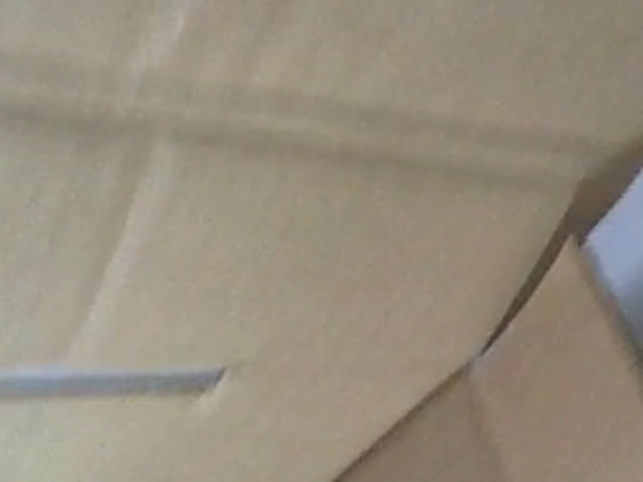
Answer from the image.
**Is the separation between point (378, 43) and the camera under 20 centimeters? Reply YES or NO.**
YES.

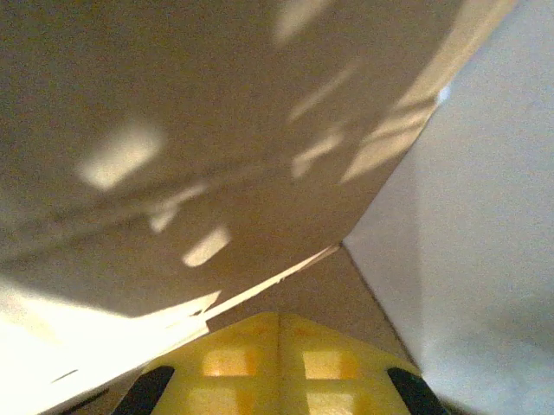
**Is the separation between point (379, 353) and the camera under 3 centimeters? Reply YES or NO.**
NO.

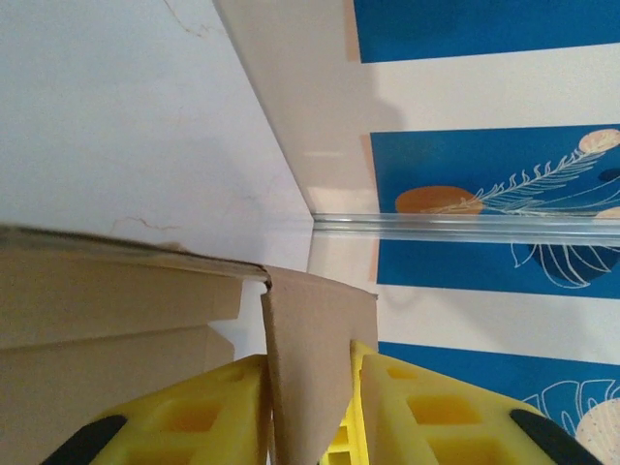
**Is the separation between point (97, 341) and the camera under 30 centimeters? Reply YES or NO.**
YES.

